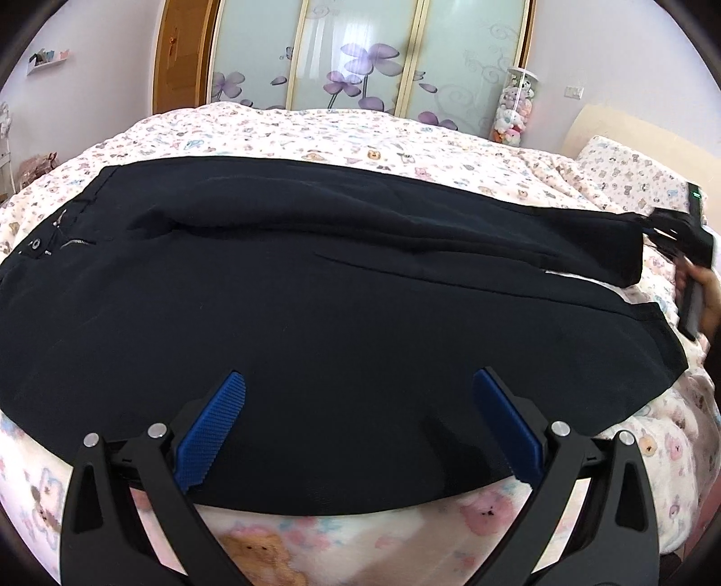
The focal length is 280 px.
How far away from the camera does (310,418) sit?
112 mm

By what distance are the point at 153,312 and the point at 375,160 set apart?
42.4 centimetres

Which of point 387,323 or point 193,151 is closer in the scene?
point 387,323

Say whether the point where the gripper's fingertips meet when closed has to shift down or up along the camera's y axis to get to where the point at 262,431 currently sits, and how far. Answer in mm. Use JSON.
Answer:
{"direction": "down", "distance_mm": 23}

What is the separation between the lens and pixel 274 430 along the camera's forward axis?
103mm

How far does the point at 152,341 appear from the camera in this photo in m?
0.116

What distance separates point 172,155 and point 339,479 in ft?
1.893

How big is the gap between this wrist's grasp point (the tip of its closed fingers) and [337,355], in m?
0.016

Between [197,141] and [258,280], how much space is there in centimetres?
52.7

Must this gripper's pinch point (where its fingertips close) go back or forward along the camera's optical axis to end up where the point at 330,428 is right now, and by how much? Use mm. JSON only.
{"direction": "back", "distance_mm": 21}

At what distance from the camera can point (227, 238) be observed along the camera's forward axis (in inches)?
7.78

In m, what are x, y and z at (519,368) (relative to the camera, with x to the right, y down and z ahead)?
(0.103, 0.048, 0.154)

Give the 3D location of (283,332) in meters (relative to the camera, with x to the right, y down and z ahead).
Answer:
(-0.041, 0.021, 0.145)

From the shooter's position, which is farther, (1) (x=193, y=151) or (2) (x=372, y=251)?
(1) (x=193, y=151)

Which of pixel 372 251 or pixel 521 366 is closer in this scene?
pixel 521 366

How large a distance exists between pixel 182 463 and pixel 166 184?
1.097 feet

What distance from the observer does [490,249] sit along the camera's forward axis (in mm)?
248

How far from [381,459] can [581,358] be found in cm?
17.9

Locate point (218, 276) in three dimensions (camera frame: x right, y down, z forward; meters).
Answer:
(-0.093, -0.012, 0.166)

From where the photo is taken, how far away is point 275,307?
15.7cm

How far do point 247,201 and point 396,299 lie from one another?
0.468ft

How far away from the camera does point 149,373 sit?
0.334 ft

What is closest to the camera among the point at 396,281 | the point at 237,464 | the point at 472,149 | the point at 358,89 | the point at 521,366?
the point at 237,464

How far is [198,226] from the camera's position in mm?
198

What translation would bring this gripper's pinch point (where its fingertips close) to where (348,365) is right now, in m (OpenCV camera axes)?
(-0.006, 0.001, 0.008)

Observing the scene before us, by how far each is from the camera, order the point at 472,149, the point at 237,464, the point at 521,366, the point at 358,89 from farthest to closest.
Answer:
1. the point at 358,89
2. the point at 472,149
3. the point at 521,366
4. the point at 237,464

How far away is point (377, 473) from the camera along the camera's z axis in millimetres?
94
